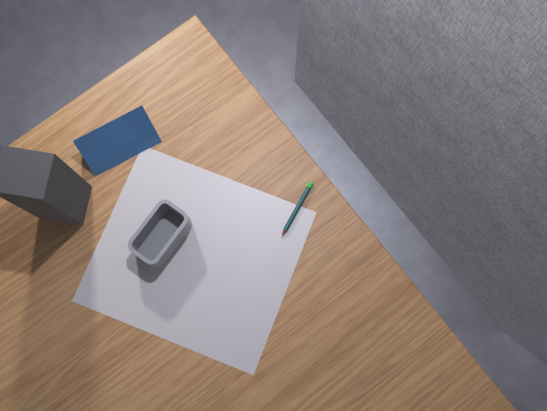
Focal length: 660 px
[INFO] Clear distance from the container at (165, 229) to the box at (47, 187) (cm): 9.0
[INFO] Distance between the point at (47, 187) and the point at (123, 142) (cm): 20.4
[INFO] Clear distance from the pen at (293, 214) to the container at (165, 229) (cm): 14.2
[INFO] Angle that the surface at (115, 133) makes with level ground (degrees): 46
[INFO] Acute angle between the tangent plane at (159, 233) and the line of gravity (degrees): 90
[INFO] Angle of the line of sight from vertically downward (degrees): 12
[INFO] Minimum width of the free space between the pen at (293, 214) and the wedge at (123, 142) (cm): 24.1
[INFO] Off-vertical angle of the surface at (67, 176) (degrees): 0
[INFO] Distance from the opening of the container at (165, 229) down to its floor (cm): 4.6
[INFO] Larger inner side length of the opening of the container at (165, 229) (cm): 8.3
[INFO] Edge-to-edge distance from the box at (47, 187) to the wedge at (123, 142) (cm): 1.7
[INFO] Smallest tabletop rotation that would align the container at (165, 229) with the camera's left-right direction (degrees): 54
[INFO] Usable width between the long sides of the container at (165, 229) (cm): 4.3
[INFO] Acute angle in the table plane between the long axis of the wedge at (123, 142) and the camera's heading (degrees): 61
